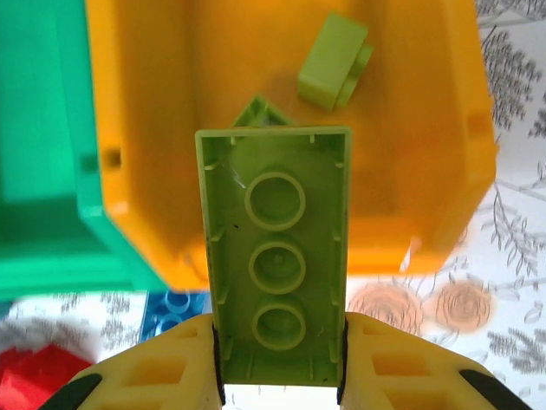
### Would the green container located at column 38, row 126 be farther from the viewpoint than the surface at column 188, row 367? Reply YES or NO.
YES

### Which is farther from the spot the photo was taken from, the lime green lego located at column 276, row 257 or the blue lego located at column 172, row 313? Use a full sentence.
In this photo, of the lime green lego located at column 276, row 257 and the blue lego located at column 172, row 313, the more distant one is the blue lego.

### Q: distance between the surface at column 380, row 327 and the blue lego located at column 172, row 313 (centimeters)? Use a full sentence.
Between the surface at column 380, row 327 and the blue lego located at column 172, row 313, the distance is 12 centimeters.

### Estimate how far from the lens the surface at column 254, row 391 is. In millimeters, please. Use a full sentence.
Looking through the camera, the surface at column 254, row 391 is about 189 millimeters away.

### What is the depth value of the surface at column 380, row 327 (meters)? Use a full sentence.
The surface at column 380, row 327 has a depth from the camera of 0.08 meters.

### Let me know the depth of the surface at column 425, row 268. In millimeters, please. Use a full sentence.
The surface at column 425, row 268 lies at roughly 137 millimeters from the camera.

